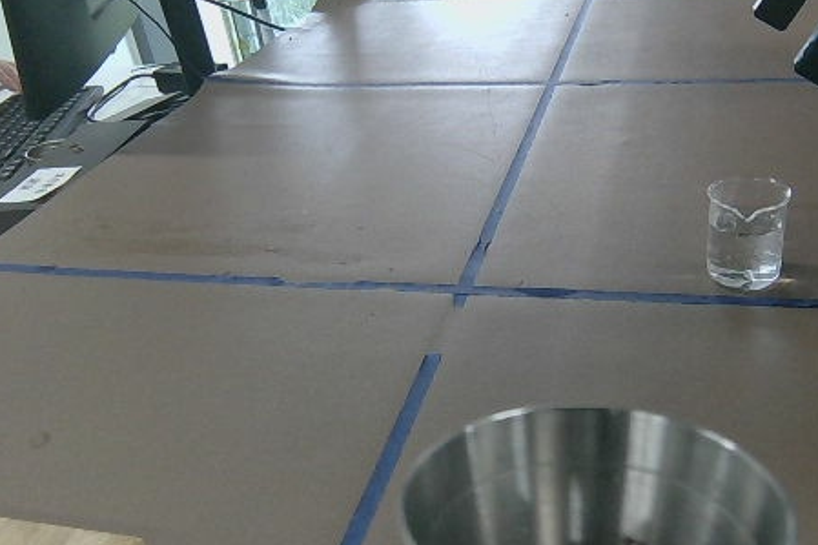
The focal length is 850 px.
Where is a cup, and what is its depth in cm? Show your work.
Location: (747, 206)
Edge pixels: (709, 233), (782, 233)
Size in pixels = 782 - 709 = 73 px
Real size: about 4.4 cm
Depth = focal length * real size / size in pixels = 850 * 4.4 / 73 = 51.2 cm
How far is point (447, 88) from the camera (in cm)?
90.4
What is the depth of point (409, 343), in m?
0.519
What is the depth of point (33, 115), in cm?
80.8
